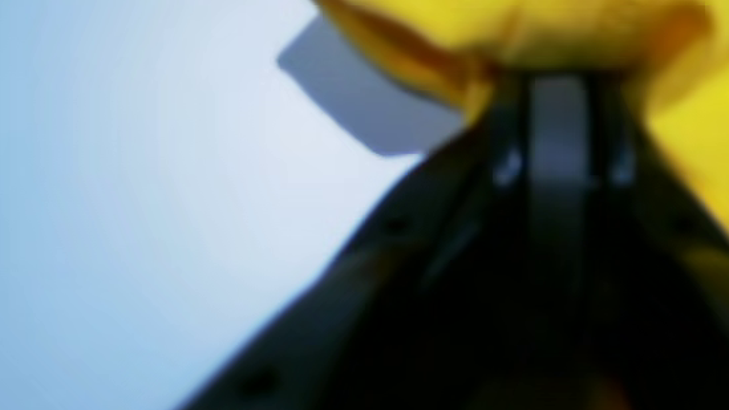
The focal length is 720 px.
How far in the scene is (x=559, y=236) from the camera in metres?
0.094

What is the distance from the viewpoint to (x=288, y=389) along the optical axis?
67 mm

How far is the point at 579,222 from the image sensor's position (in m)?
0.093

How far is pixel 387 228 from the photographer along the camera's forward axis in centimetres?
8.7

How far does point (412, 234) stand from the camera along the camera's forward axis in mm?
84

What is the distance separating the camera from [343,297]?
7.7 cm

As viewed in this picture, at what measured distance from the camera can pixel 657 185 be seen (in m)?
0.086

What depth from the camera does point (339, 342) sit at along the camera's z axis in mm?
71

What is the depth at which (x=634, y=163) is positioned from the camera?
9.0 centimetres
